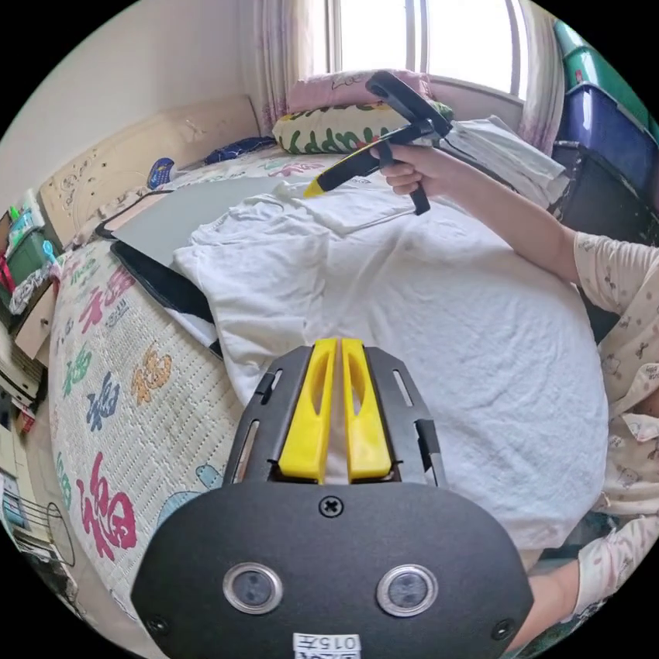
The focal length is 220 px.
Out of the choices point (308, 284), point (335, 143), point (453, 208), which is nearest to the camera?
point (308, 284)

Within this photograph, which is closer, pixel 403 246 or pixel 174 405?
pixel 174 405

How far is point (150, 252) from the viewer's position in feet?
1.50

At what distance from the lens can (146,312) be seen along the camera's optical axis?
0.31 meters

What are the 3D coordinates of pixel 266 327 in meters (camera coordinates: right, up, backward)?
(-0.073, 0.003, -0.246)

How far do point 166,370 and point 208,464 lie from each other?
0.454 feet

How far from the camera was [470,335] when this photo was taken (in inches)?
8.91

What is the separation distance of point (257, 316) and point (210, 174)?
59.76 inches

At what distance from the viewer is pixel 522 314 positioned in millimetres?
238

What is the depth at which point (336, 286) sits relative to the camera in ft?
0.94

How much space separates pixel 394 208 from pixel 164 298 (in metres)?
0.49

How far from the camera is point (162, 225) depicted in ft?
1.94

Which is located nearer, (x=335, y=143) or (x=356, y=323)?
(x=356, y=323)

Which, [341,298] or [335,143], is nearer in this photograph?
[341,298]

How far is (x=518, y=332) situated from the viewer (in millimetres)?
220

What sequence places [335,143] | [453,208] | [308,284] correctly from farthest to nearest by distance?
[335,143], [453,208], [308,284]

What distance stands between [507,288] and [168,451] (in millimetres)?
509

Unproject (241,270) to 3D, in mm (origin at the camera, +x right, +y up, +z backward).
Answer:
(-140, 95, -325)

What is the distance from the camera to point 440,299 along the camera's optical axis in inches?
10.37

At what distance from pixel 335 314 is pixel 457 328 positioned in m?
0.15

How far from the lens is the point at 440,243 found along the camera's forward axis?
0.35 metres

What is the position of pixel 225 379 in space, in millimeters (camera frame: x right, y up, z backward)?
(-119, -56, -228)

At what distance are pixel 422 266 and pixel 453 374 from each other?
179 millimetres
